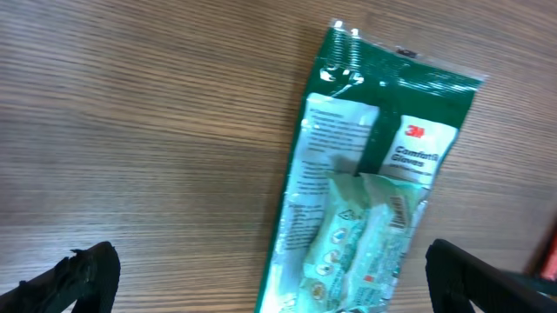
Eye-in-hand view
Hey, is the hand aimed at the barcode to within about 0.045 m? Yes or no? no
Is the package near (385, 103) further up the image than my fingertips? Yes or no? yes
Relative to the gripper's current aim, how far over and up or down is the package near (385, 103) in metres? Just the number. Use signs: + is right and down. [0.074, -0.020]
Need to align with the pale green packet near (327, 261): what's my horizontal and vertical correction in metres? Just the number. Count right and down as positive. [0.034, 0.079]
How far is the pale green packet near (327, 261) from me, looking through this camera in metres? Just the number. 0.196
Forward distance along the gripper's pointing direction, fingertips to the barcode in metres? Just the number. 0.094
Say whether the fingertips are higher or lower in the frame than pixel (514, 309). higher
